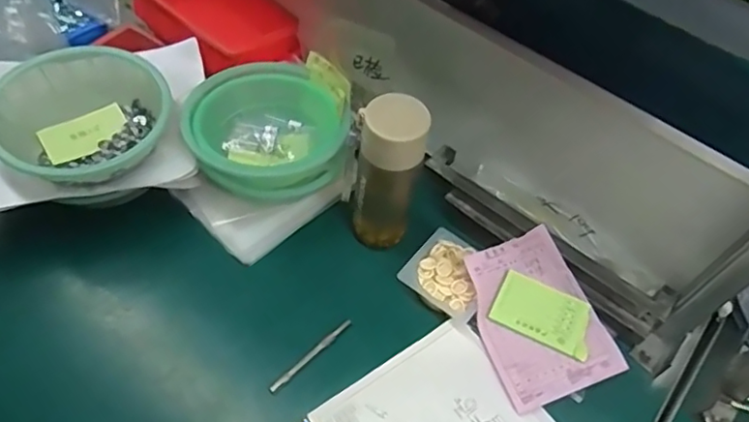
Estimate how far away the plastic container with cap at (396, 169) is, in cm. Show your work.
Opposite edges: (396, 92), (387, 247)
True span ≈ 17.3 cm
Apparent span = √((396 − 387)² + (247 − 92)²) = 155 px
Focal length ≈ 580 px
Distance = focal length × true span / apparent span = 580 × 17.3 / 155 = 64.7 cm
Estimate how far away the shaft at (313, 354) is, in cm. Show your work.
Opposite edges: (269, 391), (350, 320)
True span ≈ 11.5 cm
Apparent span = √((350 − 269)² + (391 − 320)²) = 108 px
Distance = focal length × true span / apparent span = 580 × 11.5 / 108 = 61.8 cm
